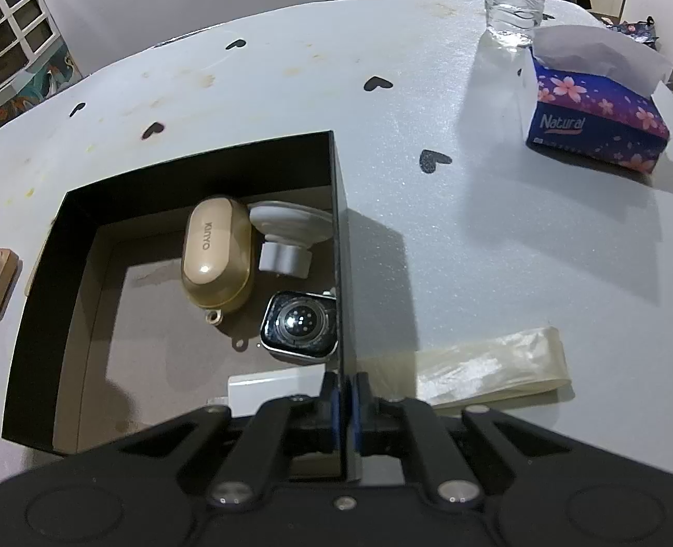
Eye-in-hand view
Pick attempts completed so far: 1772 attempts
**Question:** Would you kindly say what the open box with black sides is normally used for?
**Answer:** Holding or storing small items

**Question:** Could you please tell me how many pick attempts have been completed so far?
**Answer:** So far, 1772 pick attempts have been completed.

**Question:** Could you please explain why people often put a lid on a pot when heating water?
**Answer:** A lid keeps heat and steam in, so the water boils sooner and less energy is used.

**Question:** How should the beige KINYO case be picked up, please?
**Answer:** Please grip it gently around its rounded sides and lift it straight up so it clears the items beside it.

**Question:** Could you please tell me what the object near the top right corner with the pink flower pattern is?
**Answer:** A pack of tissues

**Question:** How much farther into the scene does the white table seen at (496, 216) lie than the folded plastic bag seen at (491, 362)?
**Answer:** 5.8 centimeters

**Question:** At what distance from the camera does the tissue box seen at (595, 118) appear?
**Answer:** 21.7 centimeters

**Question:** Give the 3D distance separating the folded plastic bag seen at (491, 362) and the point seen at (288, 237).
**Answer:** 12.8 centimeters

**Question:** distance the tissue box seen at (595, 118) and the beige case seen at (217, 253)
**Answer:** 27.2 centimeters

